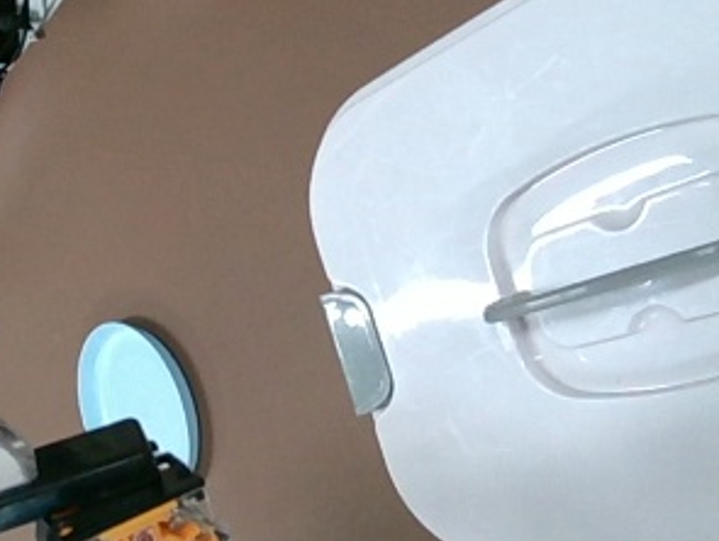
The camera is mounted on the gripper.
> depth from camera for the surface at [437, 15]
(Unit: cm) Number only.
61
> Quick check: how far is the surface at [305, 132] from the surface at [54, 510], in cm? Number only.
46
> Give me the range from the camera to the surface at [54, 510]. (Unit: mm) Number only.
276
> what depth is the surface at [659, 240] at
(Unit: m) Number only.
0.38
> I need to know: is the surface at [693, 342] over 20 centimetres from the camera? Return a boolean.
true
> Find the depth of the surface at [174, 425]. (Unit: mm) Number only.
854
